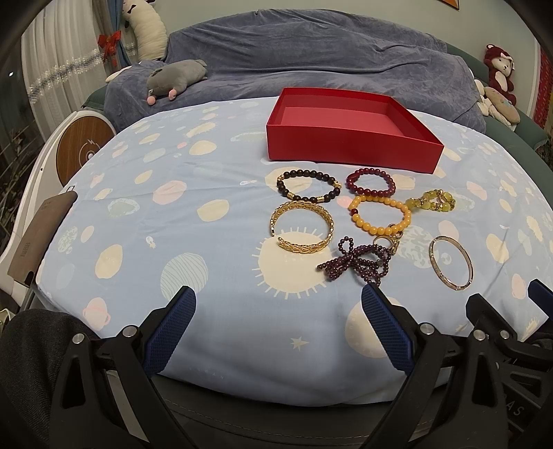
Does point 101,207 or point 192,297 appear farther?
point 101,207

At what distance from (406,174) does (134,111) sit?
4.127 ft

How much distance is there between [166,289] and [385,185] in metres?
0.255

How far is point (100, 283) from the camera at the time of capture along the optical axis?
0.515 ft

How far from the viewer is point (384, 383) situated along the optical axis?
9.8cm

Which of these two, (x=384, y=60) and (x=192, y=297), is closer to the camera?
(x=192, y=297)

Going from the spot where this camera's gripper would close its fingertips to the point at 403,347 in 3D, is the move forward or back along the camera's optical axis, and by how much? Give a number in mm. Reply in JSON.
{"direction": "back", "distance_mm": 69}

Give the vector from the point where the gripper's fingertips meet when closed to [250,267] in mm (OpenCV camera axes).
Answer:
(-21, 0, 38)

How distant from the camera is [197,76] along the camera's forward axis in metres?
0.961

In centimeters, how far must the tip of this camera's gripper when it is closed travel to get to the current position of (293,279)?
3.2

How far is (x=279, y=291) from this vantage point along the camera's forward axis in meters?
0.153

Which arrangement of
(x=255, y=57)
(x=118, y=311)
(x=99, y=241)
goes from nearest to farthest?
(x=118, y=311)
(x=99, y=241)
(x=255, y=57)

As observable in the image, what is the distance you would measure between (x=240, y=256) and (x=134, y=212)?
0.527 feet

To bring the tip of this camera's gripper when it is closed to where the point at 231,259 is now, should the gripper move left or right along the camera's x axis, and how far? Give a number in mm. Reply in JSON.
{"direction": "left", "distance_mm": 38}

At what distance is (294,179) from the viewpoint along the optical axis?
0.792ft

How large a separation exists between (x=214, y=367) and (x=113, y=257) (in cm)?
16.2

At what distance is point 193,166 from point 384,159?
0.258m

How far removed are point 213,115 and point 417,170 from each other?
42.2cm

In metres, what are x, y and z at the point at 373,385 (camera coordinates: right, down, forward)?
(0.063, 0.105, 0.099)

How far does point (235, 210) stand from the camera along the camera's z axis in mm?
213

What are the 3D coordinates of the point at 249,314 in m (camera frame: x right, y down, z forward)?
(-0.020, 0.065, 0.142)

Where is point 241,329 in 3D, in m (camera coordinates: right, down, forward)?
(-0.025, 0.074, 0.134)

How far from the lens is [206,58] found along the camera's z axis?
1.087 meters

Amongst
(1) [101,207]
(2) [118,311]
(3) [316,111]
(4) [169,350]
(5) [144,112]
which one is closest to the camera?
(4) [169,350]

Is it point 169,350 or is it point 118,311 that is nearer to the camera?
point 169,350

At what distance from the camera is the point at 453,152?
11.46 inches

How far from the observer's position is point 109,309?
13.9 centimetres
